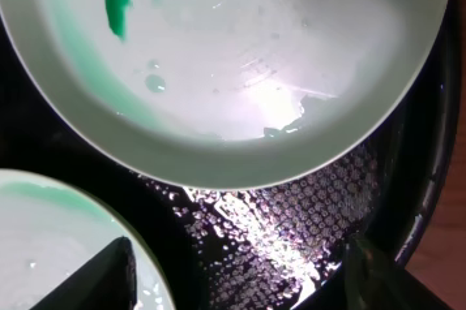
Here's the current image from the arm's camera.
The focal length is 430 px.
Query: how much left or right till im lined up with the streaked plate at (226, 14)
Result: Left: 0.4 cm.
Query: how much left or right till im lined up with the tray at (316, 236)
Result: Right: 4.1 cm.
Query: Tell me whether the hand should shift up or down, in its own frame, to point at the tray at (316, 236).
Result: Down.
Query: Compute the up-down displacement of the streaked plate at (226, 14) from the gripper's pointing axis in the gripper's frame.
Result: Up: 3.4 cm.
